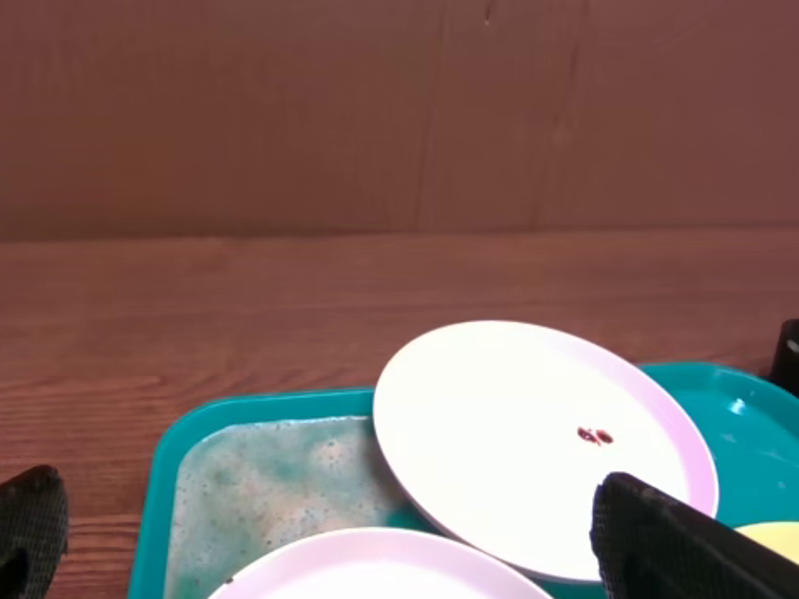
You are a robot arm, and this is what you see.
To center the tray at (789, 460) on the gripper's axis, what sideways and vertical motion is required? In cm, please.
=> right by 27.9 cm and down by 15.9 cm
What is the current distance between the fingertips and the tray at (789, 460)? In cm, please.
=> approximately 37.0 cm
